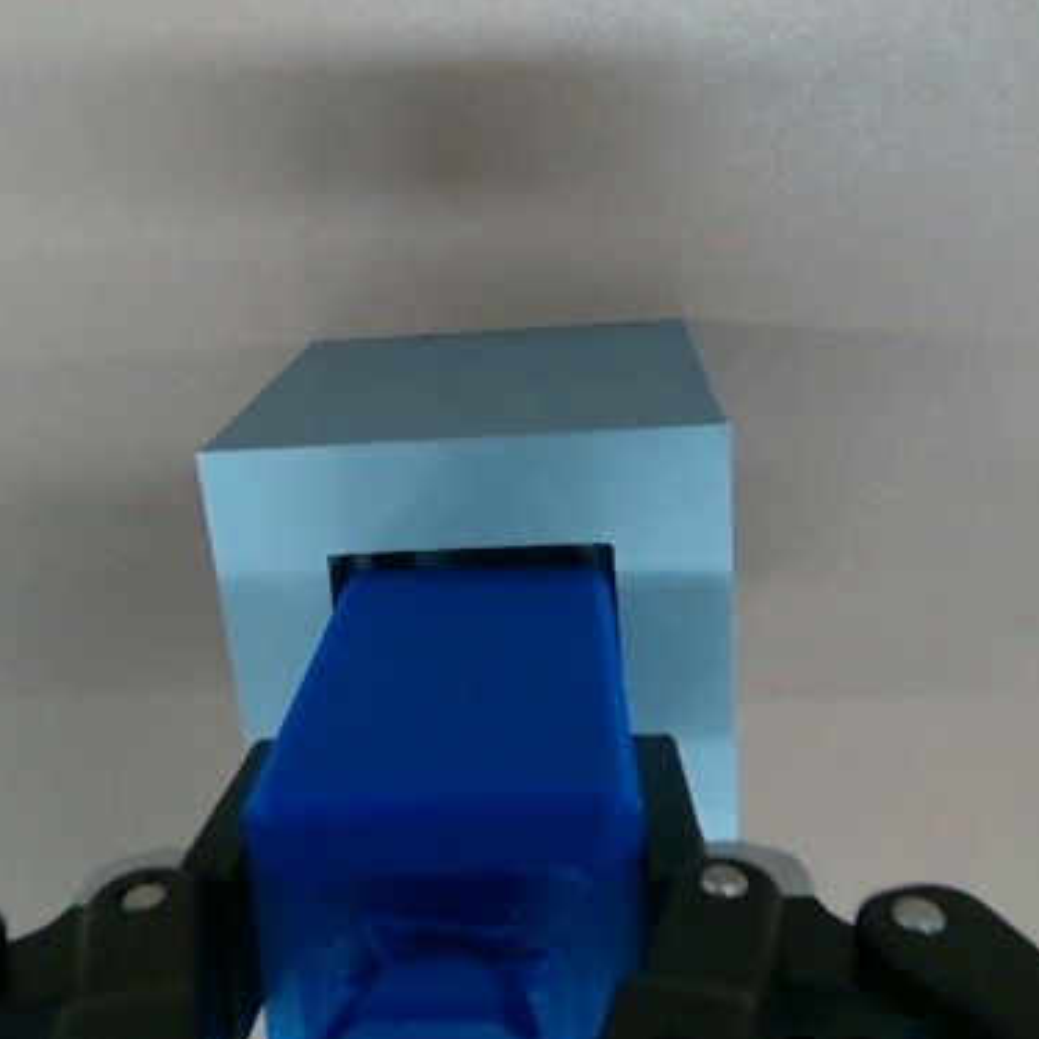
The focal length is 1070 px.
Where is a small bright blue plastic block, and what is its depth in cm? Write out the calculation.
Location: (444, 815)
Edge pixels: (245, 813), (641, 813)
Size in the image = 641 - 245 = 396 px
Real size: about 4.5 cm
Depth = focal length * real size / size in the image = 1070 * 4.5 / 396 = 12.2 cm
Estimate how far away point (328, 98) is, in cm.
23.8
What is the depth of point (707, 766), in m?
0.189
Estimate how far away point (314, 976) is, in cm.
11.9
